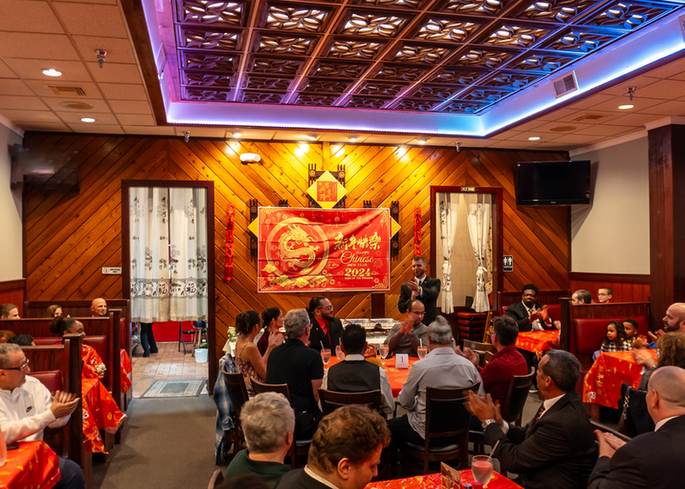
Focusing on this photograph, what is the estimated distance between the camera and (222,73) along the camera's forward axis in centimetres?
604

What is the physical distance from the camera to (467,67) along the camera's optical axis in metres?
5.99

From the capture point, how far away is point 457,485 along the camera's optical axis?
6.55ft

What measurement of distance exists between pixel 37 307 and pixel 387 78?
550 cm

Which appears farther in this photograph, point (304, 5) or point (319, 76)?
point (319, 76)

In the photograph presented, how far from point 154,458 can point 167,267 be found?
3.41 m

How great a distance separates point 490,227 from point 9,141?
23.4 feet

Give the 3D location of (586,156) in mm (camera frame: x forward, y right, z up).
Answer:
(9075, 3990, 1432)

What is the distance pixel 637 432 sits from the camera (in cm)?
359

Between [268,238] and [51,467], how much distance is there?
5284 mm

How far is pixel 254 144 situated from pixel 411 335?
12.8 ft

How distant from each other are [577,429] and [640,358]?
283 cm

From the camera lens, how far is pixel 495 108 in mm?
7930

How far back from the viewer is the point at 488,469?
2173 mm

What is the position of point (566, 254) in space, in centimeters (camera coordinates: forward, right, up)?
(929, 377, -18)

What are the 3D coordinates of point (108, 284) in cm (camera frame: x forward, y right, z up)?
(749, -328, -56)

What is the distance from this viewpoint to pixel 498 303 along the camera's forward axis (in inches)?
340

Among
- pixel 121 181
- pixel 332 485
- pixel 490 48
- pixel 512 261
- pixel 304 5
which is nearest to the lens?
pixel 332 485

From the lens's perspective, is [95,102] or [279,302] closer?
[95,102]

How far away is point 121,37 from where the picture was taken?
4.13 m

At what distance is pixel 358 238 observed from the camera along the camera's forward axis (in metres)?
8.28

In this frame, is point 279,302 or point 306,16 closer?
point 306,16

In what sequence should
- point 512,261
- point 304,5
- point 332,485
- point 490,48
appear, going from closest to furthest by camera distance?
point 332,485, point 304,5, point 490,48, point 512,261
